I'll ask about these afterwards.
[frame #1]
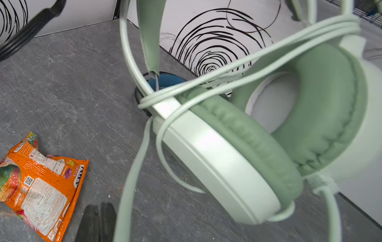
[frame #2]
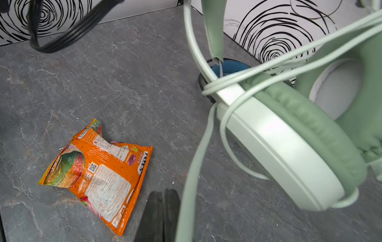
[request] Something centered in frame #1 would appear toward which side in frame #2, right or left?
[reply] right
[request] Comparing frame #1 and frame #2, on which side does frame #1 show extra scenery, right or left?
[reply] right
